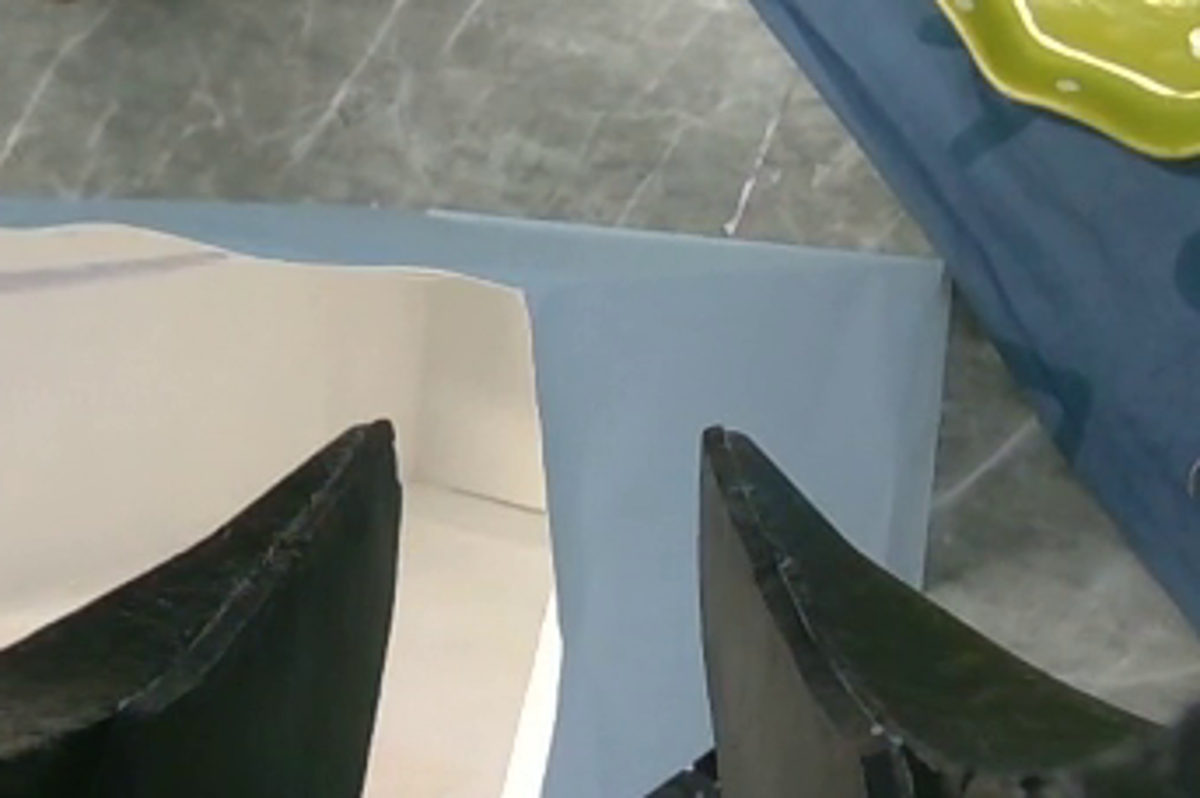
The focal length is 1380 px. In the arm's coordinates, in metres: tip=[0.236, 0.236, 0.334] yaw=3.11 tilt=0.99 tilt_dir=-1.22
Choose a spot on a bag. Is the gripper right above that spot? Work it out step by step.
Bag: at (15, 407)
Going straight down, the gripper lands at: (1101, 367)
Gap right in the image ≈ -0.234 m
Gap up in the image ≈ -0.008 m
Image right, in the arm's axes = (cos(yaw), sin(yaw)) = (cos(3.11), sin(3.11)) = (-1.000, 0.032)
Image up, in the arm's axes = (-sin(yaw), cos(yaw)) = (-0.032, -1.000)
Move = gap right * image right + gap up * image up = -0.234 * (-1.000, 0.032) + (-0.008) * (-0.032, -1.000) = (0.234, 0.001) m
New position = tip + move = (0.236, 0.236) + (0.234, 0.001) = (0.470, 0.237) m
Distance to move = sqrt(0.234^2 + 0.001^2) = 0.234 m
Lined up (within 0.02 m)? 0.234 >= 0.02, so no
